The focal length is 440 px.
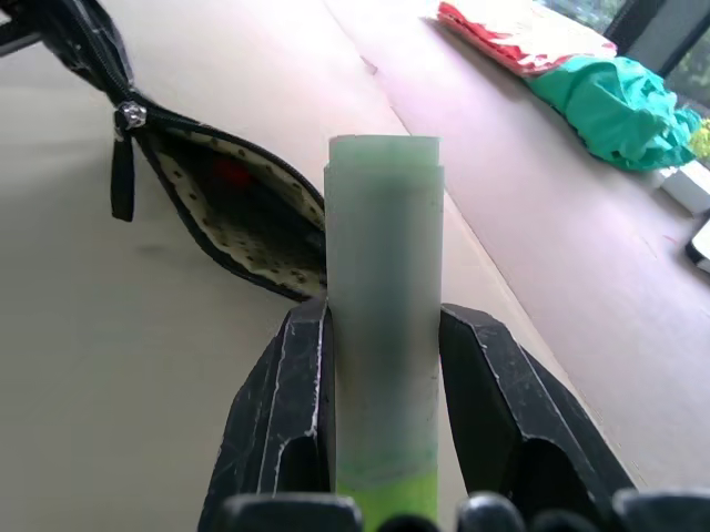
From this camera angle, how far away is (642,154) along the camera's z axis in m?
0.397

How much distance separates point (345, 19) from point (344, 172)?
477 millimetres

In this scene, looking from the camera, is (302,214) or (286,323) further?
(302,214)

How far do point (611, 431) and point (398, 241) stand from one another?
0.233 m

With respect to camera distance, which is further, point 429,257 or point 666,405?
point 666,405

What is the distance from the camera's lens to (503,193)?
1.178 feet

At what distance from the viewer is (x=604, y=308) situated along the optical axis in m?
0.307

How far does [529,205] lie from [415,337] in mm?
305

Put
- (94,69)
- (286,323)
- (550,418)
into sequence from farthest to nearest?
1. (94,69)
2. (286,323)
3. (550,418)

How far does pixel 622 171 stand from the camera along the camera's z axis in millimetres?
432

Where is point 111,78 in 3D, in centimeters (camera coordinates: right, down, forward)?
(-10.9, -8.6, 19.6)

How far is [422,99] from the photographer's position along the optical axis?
0.418m

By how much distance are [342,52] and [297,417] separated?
1.452 ft

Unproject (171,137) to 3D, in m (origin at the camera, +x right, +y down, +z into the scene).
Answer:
(-0.084, -0.060, 0.202)

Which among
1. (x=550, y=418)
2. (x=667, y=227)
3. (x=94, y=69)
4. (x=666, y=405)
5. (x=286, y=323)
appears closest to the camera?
(x=550, y=418)

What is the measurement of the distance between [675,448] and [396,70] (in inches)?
15.24

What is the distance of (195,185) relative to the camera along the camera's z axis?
20.8cm

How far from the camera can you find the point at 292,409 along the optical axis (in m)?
0.061

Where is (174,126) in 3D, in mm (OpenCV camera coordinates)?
(-79, -62, 194)

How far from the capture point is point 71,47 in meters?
0.201

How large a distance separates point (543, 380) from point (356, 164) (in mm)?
52

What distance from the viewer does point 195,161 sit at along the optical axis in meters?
0.208

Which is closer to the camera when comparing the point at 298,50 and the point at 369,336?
the point at 369,336
